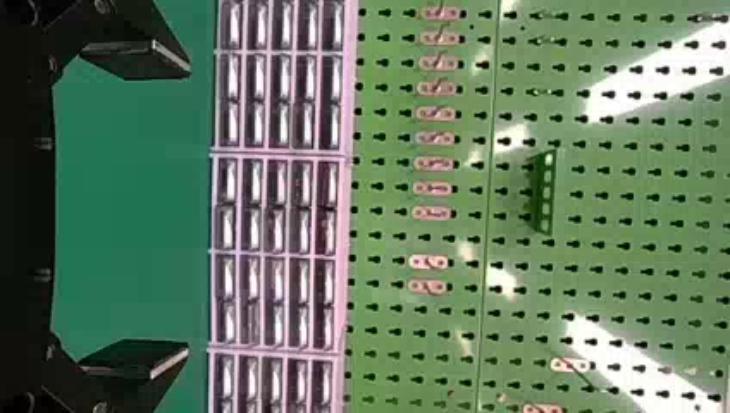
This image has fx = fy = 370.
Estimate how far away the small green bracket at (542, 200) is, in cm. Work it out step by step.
Actual size ≈ 15.6 cm
Edge pixels: (541, 232), (544, 152)
Size in pixels = √((544 - 541)² + (232 - 152)²) = 80 px
Distance = focal length × actual size / size in pixels = 370 × 15.6 / 80 = 72.2 cm
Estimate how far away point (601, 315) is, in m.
0.739
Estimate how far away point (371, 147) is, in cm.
75.0
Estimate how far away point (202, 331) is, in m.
0.606
